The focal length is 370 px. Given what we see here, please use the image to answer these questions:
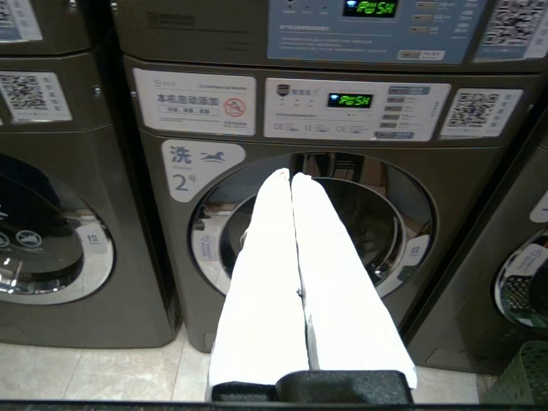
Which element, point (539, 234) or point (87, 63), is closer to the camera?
point (87, 63)

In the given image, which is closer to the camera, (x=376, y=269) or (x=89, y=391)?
(x=376, y=269)

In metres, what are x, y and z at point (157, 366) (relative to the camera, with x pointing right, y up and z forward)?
(-0.381, -0.527, 1.193)

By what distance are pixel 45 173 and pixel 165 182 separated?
233 mm

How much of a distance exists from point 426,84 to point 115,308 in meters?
0.954

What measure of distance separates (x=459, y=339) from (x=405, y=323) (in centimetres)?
15.5

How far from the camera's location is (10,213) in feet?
2.586

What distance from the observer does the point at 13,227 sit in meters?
0.815

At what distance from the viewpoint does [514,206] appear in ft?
2.484

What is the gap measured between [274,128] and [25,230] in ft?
2.070

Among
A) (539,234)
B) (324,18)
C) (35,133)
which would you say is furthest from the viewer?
(539,234)

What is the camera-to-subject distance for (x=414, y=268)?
2.952 feet

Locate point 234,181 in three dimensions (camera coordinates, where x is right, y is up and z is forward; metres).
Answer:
(-0.075, 0.046, 0.712)

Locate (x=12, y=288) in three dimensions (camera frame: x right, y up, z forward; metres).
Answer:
(-0.688, -0.219, 0.943)

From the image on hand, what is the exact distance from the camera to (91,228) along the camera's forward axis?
0.812m

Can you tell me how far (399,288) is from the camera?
956 mm

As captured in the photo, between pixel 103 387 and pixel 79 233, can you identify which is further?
pixel 103 387

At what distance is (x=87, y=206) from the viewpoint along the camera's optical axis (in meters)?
0.771

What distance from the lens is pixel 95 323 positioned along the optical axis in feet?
3.565

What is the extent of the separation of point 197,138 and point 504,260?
71.8 centimetres

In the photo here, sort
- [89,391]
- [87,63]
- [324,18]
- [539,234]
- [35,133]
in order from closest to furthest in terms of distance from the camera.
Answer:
[324,18], [87,63], [35,133], [539,234], [89,391]

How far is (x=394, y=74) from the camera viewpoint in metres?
0.561

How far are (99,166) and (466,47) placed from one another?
64.6 centimetres
